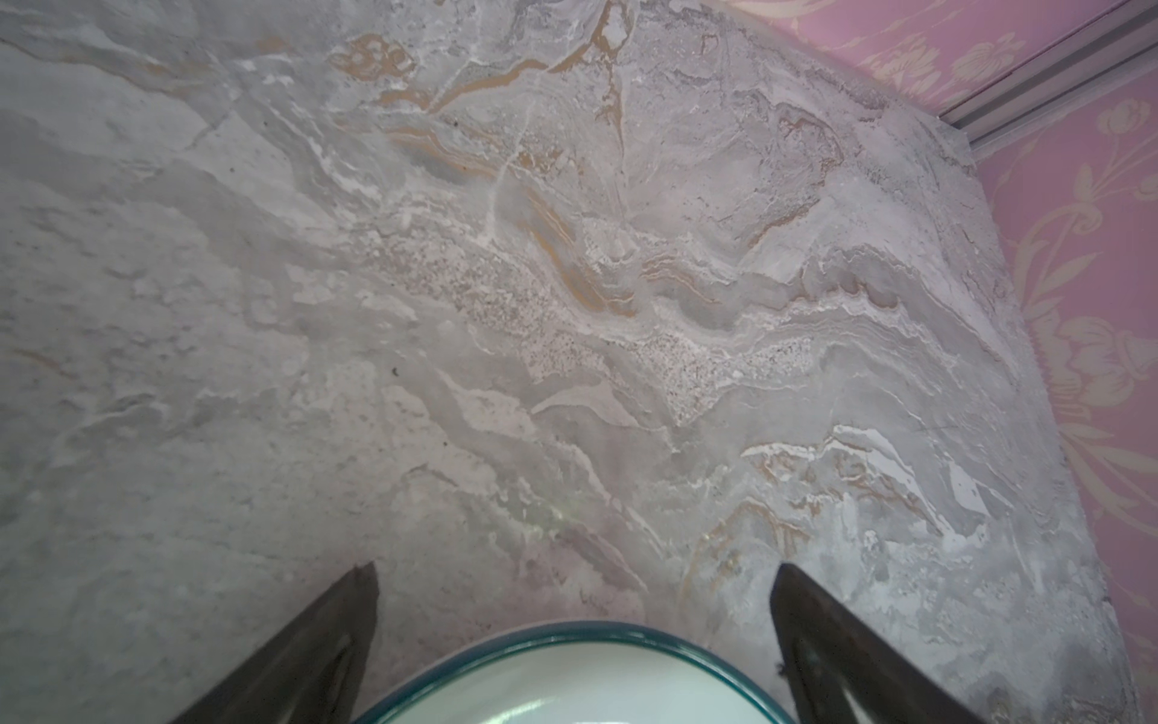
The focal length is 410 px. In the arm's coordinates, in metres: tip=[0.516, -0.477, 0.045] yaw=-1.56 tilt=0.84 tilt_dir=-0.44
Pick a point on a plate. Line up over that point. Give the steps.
Plate: at (576, 672)
Going straight down, the gripper lands at: (531, 568)
Gap right in the picture: about 0.011 m
Gap up in the picture: about -0.024 m
Picture right, in the arm's axes = (cos(yaw), sin(yaw)) = (cos(-1.56), sin(-1.56)) = (0.011, -1.000)
Picture up, in the arm's axes = (-sin(yaw), cos(yaw)) = (1.000, 0.011)
Move = gap right * picture right + gap up * picture up = 0.011 * (0.011, -1.000) + (-0.024) * (1.000, 0.011) = (-0.024, -0.011) m
Goal = tip + move = (0.516, -0.477) + (-0.024, -0.011) = (0.492, -0.488) m
Length of the move = sqrt((-0.024)^2 + (-0.011)^2) = 0.026 m
Lined up to begin with (within 0.02 m)? 0.026 >= 0.02, so no
